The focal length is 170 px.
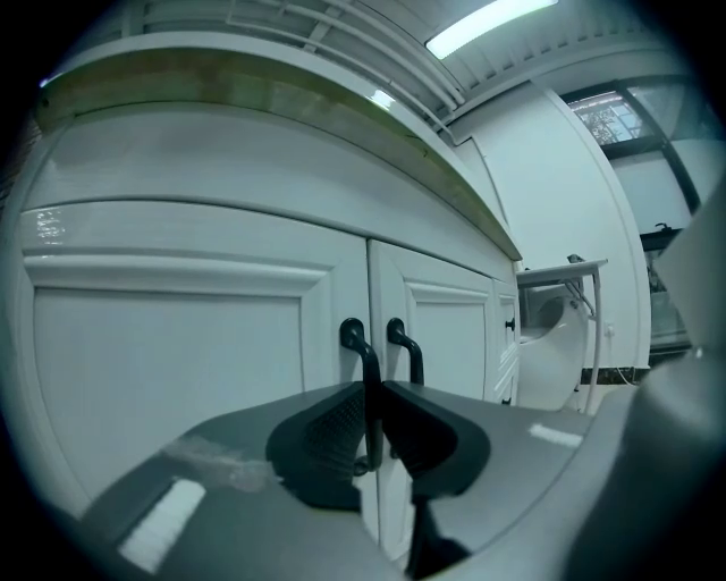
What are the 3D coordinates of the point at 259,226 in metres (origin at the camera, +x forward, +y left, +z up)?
(0.078, 0.056, 0.035)

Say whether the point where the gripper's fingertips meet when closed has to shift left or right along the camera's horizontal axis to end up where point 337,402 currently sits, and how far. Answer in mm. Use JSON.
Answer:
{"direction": "left", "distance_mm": 23}

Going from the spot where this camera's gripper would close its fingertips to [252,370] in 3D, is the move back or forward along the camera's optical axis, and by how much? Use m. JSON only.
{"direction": "back", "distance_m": 0.039}

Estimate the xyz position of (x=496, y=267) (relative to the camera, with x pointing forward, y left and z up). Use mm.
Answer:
(325, -288, 59)

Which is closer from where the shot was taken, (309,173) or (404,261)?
(309,173)

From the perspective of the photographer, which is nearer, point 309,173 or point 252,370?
point 252,370

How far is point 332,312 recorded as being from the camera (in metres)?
0.100

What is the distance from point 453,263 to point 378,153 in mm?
151

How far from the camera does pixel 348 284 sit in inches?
4.26

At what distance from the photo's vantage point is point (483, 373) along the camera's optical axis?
24.7 cm

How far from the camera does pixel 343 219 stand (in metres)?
0.109

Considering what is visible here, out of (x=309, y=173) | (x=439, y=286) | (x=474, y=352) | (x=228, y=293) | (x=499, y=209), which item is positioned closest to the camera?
(x=228, y=293)

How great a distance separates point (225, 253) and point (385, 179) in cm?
14.0

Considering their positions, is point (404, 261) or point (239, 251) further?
point (404, 261)

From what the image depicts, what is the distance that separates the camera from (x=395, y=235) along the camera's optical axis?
13.8 cm

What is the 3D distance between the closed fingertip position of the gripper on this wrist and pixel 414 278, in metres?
0.084

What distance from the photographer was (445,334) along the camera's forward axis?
0.580ft

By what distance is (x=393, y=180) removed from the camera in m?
0.145

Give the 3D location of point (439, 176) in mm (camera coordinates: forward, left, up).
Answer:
(169, -85, 138)

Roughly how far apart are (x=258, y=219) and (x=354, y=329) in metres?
0.084

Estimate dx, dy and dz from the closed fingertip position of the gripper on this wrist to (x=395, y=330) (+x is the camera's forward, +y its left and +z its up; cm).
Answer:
(2.0, -1.4, 2.5)

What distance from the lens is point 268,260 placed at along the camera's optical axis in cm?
8.0

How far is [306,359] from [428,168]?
0.213 m

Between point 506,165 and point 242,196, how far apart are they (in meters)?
1.897

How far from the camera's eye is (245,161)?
7.2 centimetres

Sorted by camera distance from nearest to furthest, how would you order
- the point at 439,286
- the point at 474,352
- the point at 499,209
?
the point at 439,286, the point at 474,352, the point at 499,209

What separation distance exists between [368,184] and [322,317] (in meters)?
0.111
